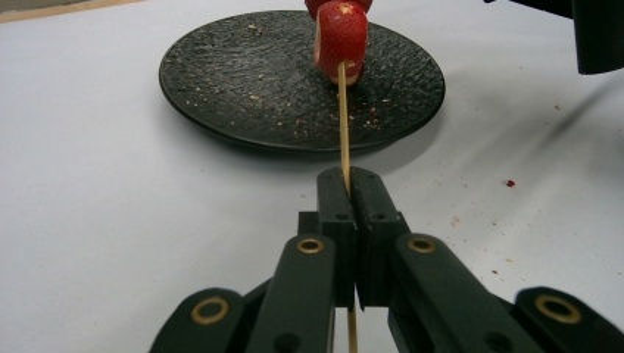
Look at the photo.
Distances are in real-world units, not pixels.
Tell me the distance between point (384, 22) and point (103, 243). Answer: 36.0 cm
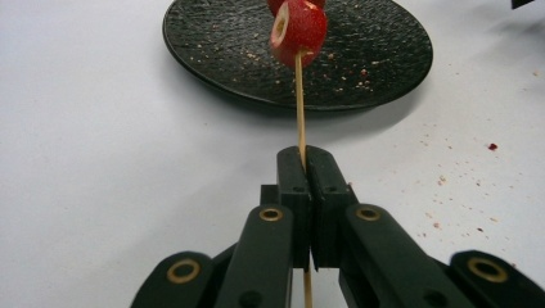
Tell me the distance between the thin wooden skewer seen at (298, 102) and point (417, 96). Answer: 13.9 cm
